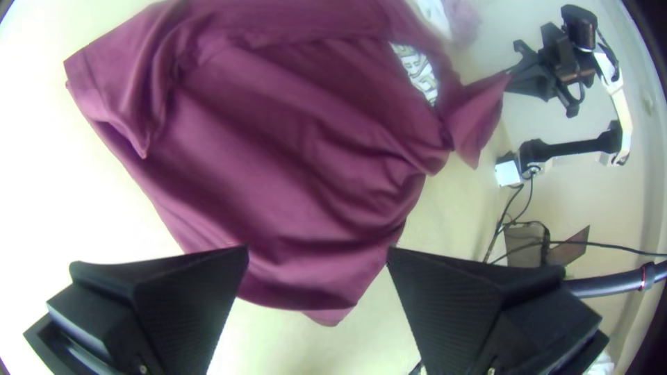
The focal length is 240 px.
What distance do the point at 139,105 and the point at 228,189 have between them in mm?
90

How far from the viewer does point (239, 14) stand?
0.594 feet

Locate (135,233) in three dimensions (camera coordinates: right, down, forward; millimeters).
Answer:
(-128, 29, 132)

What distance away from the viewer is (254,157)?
0.175 meters

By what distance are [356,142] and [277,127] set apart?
0.270ft

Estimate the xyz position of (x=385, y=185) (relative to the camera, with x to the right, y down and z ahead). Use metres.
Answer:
(0.071, -0.007, 0.241)

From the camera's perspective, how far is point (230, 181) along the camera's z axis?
16.7cm

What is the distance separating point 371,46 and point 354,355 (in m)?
0.374

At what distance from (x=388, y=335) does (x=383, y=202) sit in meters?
0.149

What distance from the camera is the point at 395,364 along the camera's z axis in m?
0.222

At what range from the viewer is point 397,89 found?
11.08 inches

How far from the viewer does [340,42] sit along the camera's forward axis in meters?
0.250

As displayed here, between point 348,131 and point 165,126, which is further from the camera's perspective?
point 348,131

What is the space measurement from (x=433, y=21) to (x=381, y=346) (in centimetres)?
66.9

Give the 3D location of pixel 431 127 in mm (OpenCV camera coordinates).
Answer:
(154, -87, 289)

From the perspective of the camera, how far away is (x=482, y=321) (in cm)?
4.5

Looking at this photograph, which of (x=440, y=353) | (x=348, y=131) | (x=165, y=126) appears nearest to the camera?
(x=440, y=353)

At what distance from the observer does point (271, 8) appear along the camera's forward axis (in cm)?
20.4

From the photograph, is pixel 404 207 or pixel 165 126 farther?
pixel 404 207

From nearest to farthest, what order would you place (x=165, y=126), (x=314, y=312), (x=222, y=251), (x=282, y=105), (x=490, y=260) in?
(x=222, y=251) → (x=165, y=126) → (x=314, y=312) → (x=282, y=105) → (x=490, y=260)

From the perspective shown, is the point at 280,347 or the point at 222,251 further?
the point at 280,347

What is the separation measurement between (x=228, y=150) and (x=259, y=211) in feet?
0.167

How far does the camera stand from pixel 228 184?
6.56 inches
